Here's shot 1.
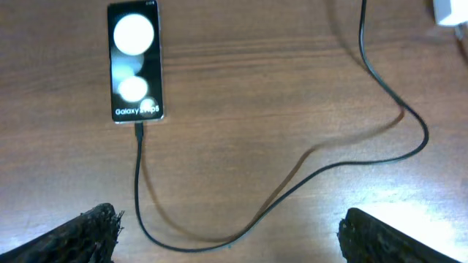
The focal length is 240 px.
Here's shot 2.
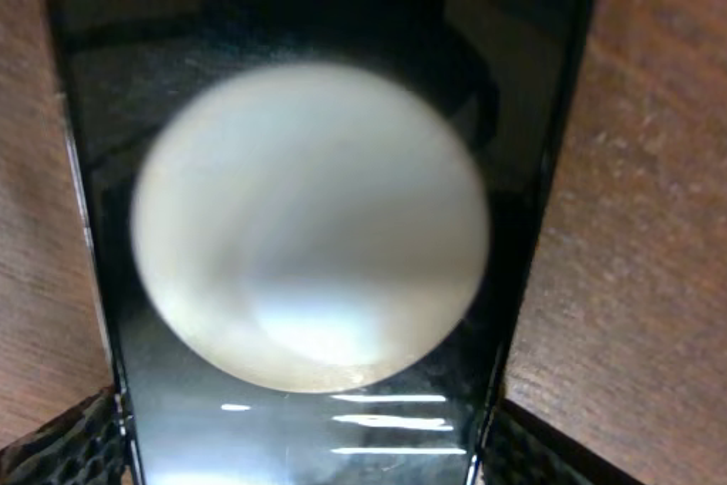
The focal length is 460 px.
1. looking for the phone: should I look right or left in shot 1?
Left
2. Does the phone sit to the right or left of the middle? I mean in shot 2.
Left
